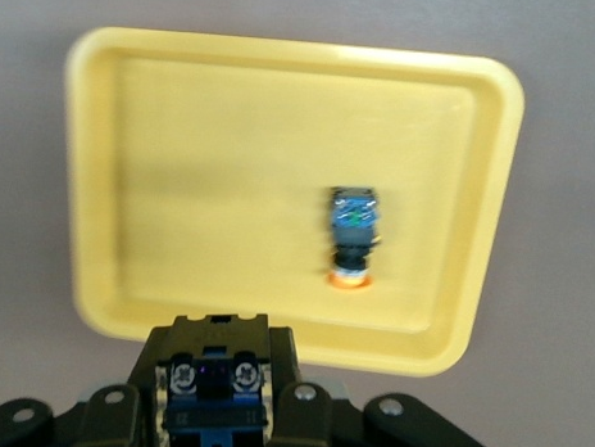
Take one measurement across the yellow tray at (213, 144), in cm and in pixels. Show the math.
Physical size ≈ 33.1 cm
Edge pixels: (71, 182), (496, 220)
Size in pixels = √((496 - 71)² + (220 - 182)²) = 427 px
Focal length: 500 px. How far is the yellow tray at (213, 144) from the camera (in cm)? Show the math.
Distance from the camera = focal length · physical size / size in pixels = 500 · 33.1 / 427 = 38.8 cm
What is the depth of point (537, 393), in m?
0.436
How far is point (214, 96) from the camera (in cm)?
39.3
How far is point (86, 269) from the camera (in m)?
0.421
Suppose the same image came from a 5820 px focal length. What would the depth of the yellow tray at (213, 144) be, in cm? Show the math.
Distance from the camera = focal length · physical size / size in pixels = 5820 · 33.1 / 427 = 451.2 cm
